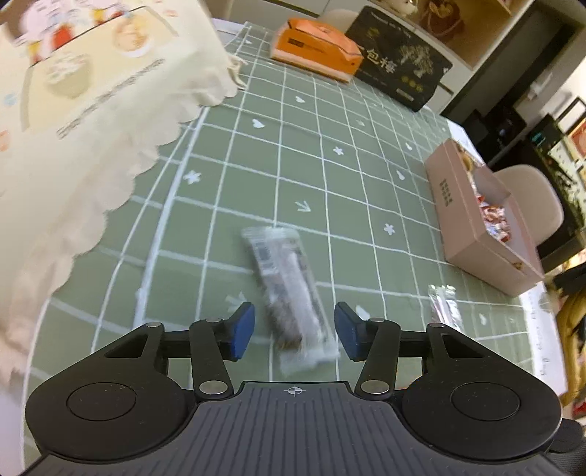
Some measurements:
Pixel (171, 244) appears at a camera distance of 17.3 centimetres.
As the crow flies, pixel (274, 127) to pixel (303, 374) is 24.3 centimetres.
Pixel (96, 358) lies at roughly 6.1 centimetres from the camera.
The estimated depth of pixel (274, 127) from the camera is 28.2 centimetres.
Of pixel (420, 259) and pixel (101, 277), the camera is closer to pixel (101, 277).
